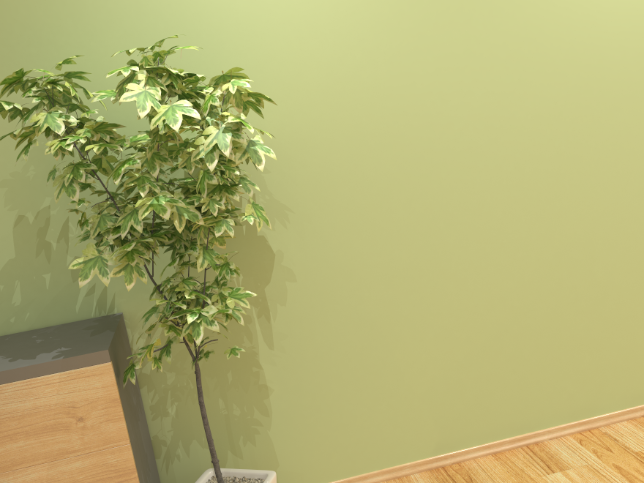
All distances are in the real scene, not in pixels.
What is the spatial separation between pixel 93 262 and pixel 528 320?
6.06 feet

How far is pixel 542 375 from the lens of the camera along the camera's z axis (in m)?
2.92

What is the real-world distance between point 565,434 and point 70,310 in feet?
7.30

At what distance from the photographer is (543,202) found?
2788 mm

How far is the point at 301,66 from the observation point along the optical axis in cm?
250

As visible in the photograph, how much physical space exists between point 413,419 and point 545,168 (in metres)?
1.22

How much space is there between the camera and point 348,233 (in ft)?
8.66

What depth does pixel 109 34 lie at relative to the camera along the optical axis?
2349 millimetres

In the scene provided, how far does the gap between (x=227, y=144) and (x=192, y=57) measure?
2.25 feet

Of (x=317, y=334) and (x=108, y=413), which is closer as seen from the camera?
(x=108, y=413)

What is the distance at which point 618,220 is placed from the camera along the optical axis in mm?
2873

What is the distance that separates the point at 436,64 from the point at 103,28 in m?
1.27

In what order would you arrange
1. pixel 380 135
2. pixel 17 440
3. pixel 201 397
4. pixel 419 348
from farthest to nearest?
pixel 419 348
pixel 380 135
pixel 201 397
pixel 17 440

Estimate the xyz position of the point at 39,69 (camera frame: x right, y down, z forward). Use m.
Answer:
(-0.89, -0.54, 2.05)

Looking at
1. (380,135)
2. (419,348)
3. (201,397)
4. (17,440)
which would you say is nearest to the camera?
(17,440)

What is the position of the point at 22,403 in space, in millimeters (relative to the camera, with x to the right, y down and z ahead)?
(-938, 508, 2014)

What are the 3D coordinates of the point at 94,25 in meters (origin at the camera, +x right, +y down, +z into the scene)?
(-0.82, -0.77, 2.34)

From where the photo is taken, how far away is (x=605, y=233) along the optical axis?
287 cm

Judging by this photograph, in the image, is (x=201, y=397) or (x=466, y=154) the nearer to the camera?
(x=201, y=397)

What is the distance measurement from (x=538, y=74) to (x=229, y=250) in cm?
146

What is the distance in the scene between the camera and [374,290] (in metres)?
2.70

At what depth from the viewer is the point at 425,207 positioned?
8.82 feet

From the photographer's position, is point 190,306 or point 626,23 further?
point 626,23
